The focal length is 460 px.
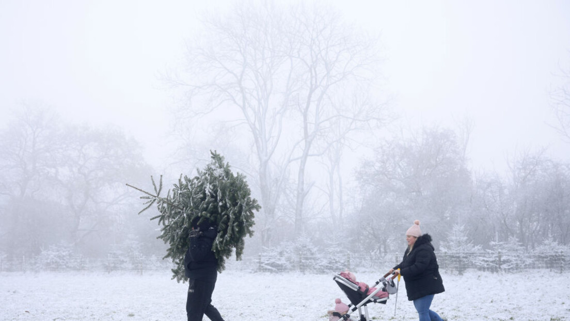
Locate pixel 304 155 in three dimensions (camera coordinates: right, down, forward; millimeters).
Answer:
(1373, -375, 31719)

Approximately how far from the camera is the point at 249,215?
5.93 meters

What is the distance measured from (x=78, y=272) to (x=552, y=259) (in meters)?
24.3

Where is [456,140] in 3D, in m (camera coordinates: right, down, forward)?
(12.06, -1.40, 32.25)

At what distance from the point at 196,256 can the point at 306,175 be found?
50957 millimetres

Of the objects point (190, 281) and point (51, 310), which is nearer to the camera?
point (190, 281)

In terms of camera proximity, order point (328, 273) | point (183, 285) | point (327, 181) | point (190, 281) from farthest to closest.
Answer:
point (327, 181), point (328, 273), point (183, 285), point (190, 281)

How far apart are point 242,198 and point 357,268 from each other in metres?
18.8

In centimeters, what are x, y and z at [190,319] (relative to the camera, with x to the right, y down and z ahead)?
(-114, 191, 552)

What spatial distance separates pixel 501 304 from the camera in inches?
395

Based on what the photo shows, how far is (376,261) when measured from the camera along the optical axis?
23.2 m

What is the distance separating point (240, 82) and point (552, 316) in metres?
26.1

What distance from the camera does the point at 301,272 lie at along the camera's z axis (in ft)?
76.9

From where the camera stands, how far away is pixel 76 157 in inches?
1523

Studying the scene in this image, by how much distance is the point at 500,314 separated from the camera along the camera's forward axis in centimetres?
872

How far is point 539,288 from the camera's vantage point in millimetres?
13250

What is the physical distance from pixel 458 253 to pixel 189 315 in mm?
17382

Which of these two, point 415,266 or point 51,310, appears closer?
point 415,266

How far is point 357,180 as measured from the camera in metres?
31.7

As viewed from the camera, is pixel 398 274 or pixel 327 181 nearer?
pixel 398 274

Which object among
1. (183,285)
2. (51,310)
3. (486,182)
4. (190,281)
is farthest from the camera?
(486,182)

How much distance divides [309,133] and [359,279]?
55.5 feet

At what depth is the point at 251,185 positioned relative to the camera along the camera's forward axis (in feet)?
131
